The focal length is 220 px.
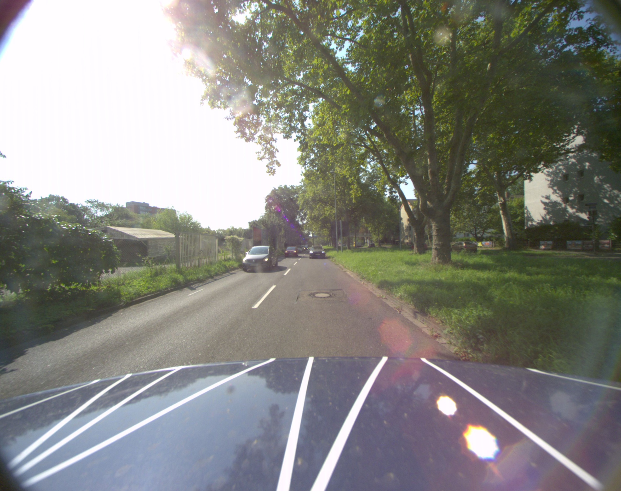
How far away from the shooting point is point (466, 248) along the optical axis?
87.9 feet

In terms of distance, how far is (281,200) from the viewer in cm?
4615

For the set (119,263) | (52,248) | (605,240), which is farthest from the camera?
(605,240)

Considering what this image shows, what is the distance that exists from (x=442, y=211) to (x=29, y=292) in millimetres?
11777

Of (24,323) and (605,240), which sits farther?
(605,240)

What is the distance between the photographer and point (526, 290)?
599cm

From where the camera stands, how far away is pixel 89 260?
602 centimetres

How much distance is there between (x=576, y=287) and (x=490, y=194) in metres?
24.7

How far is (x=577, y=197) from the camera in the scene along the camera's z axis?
83.0 feet

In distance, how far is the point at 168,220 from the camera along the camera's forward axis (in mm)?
31808

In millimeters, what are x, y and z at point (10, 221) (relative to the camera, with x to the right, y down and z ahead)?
(-6716, -598, 4867)

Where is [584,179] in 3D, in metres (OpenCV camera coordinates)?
(30.77, -7.71, 24.61)

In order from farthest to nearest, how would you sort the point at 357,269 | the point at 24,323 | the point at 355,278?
1. the point at 357,269
2. the point at 355,278
3. the point at 24,323

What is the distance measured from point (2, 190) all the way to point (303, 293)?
24.4ft

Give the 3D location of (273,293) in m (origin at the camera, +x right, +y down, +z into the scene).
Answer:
(-1.36, 1.61, 7.66)

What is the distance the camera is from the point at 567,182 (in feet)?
87.7

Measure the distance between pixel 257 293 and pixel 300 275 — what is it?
434 centimetres

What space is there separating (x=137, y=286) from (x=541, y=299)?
1150 cm

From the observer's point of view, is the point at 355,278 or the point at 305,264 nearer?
the point at 355,278

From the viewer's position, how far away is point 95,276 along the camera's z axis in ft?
20.2

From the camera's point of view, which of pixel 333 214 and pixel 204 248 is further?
pixel 333 214

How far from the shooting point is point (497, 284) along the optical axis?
6768 millimetres

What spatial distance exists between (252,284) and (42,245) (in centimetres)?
606
